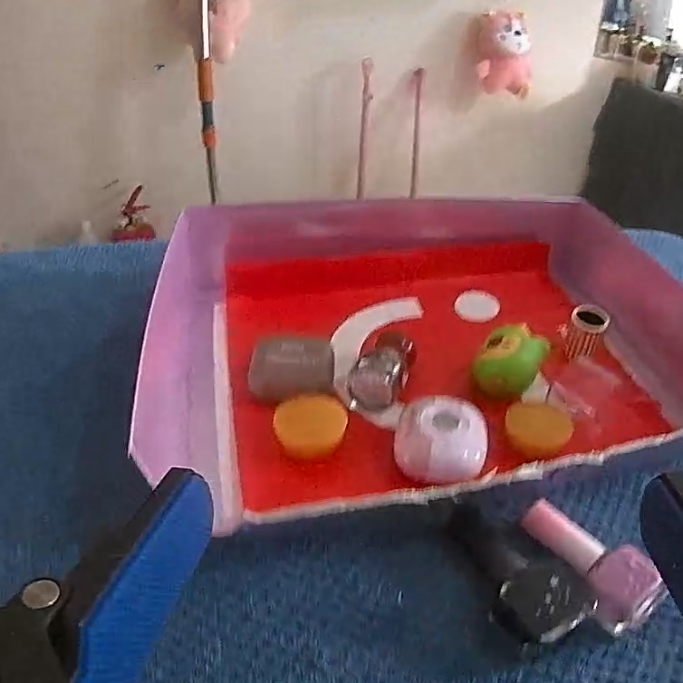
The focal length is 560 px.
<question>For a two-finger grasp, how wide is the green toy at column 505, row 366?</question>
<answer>That'd be about 3.4 cm.</answer>
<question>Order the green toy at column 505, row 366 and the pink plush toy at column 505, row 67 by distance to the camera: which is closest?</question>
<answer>the green toy</answer>
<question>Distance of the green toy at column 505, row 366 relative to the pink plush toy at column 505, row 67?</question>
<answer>Roughly 127.0 cm in a straight line.</answer>
